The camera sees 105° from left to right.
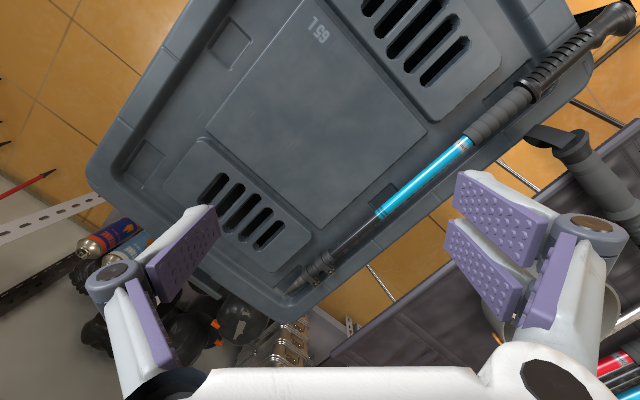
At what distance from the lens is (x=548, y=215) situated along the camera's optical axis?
7.9 centimetres

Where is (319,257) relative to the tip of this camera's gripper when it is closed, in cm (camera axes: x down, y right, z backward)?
(9.7, -0.7, -32.5)

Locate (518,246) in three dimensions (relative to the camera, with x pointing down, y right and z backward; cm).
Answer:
(1.5, 6.5, -8.2)

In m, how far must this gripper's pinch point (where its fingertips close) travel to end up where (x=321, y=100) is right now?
0.29

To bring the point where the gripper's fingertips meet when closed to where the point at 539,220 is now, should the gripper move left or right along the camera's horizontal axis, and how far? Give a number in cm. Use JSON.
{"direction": "right", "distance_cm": 6.1}

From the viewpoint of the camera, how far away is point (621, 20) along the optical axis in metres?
0.29

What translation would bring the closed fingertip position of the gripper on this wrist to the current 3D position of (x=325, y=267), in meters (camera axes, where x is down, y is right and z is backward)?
(0.114, 0.004, -0.320)

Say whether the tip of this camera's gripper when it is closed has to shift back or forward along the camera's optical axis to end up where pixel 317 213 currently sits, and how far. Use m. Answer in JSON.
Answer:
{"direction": "forward", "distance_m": 0.309}

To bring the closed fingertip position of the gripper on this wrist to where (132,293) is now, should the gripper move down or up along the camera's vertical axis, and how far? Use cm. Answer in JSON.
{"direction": "down", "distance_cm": 2.0}

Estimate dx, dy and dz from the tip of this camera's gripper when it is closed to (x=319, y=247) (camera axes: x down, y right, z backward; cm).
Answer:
(8.2, -0.7, -34.0)

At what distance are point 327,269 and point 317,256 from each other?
0.099 ft

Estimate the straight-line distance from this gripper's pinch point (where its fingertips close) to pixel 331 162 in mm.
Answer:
286

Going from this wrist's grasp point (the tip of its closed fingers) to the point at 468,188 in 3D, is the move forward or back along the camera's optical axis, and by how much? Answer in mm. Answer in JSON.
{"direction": "back", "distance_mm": 20}

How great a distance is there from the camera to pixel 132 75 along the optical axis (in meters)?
0.78

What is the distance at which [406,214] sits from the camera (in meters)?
0.42

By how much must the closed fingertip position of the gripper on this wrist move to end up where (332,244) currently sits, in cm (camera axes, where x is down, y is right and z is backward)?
(7.5, 1.7, -33.7)

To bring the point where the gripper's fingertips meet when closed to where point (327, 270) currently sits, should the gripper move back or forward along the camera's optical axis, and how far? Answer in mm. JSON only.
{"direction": "forward", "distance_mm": 321}

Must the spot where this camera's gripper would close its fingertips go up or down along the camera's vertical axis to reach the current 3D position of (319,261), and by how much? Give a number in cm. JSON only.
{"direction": "down", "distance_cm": 10.4}
